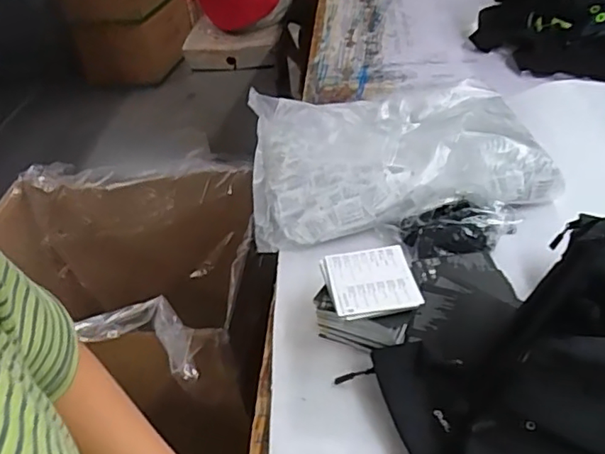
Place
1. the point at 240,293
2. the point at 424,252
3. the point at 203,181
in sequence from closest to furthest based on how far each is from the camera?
1. the point at 424,252
2. the point at 240,293
3. the point at 203,181

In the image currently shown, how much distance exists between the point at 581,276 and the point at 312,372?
1.000ft

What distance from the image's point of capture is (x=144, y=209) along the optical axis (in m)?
1.31

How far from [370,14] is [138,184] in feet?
2.79

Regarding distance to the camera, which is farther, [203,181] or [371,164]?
[203,181]

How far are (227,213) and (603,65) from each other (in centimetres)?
86.2

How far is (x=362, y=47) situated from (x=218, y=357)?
0.88 metres

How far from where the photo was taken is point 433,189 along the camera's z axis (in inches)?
32.27

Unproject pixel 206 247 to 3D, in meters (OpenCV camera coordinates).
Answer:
(-0.230, 0.050, 1.348)

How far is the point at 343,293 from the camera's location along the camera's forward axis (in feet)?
2.12

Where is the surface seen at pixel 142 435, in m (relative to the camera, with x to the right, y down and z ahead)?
(-0.104, 0.136, 0.369)

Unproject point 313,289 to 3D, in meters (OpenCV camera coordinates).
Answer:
(0.014, 0.083, 0.753)

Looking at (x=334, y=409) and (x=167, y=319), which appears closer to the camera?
(x=334, y=409)

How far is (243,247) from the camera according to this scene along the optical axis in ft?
3.57

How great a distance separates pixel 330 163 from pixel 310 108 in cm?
17.6

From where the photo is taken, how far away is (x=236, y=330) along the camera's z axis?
3.723 feet

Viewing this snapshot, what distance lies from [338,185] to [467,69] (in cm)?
62.5

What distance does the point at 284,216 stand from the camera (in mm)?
839

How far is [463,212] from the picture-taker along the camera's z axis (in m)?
0.77

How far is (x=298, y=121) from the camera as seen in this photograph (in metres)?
0.96

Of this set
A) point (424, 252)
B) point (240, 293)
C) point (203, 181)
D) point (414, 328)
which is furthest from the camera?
point (203, 181)

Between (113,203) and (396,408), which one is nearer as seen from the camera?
(396,408)

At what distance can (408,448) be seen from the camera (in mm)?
555
